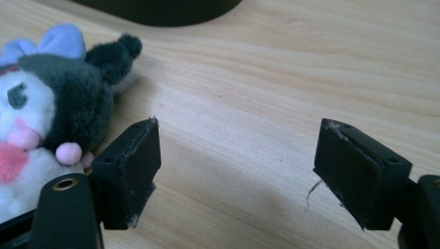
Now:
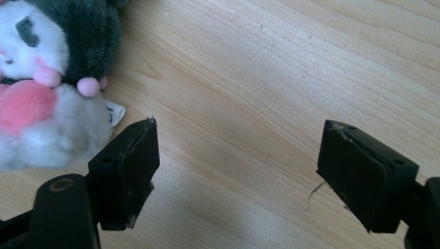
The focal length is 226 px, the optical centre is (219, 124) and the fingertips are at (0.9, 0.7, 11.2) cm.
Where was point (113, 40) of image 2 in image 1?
[104, 109]
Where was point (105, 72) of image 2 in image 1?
[91, 142]
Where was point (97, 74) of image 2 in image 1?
[81, 141]
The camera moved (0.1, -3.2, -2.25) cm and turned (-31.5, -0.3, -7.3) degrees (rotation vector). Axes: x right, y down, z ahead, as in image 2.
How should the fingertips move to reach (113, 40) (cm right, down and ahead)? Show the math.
In image 1: (104, 109)
Lens distortion: small
Without the rotation = (104, 109) rotated by (31.5, 0.3, 7.3) degrees = (90, -56)
Shift in y = -56 - 40 = -96 px
Pixels from centre = -56 - 124 = -180 px
Depth = (focal length × move down - pixels from centre × move ahead) / shift = (226 × (-3.2) - (-180) × (-2.25)) / (-96) = (-723.2 - 405) / (-96) = -1128.2 / (-96) = 11.8 cm
Right of the camera = (x - centre x) × depth / focal length = (113 - 219) × 11.8 / 226 = -5.5 cm
Down from the camera = (y - centre y) × depth / focal length = (40 - 124) × 11.8 / 226 = -4.4 cm
Offset = (right, down, depth) - fingertips = (-5.5, -4.4, 11.8) - (0.9, 0.7, 11.2) = (-6.4, -5.1, 0.6) cm
Between the fingers? no
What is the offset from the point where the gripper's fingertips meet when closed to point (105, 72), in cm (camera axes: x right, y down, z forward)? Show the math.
In image 1: (91, 142)
Lens distortion: small
Without the rotation = (91, 142) rotated by (31.5, 0.3, 7.3) degrees = (82, -11)
Shift in y = -11 - 72 = -83 px
Pixels from centre = -11 - 124 = -135 px
Depth = (focal length × move down - pixels from centre × move ahead) / shift = (226 × (-3.2) - (-135) × (-2.25)) / (-83) = (-723.2 - 303.75) / (-83) = -1026.95 / (-83) = 12.4 cm
Right of the camera = (x - centre x) × depth / focal length = (105 - 219) × 12.4 / 226 = -6.3 cm
Down from the camera = (y - centre y) × depth / focal length = (72 - 124) × 12.4 / 226 = -2.9 cm
Offset = (right, down, depth) - fingertips = (-6.3, -2.9, 12.4) - (0.9, 0.7, 11.2) = (-7.2, -3.6, 1.2) cm
Between the fingers? no
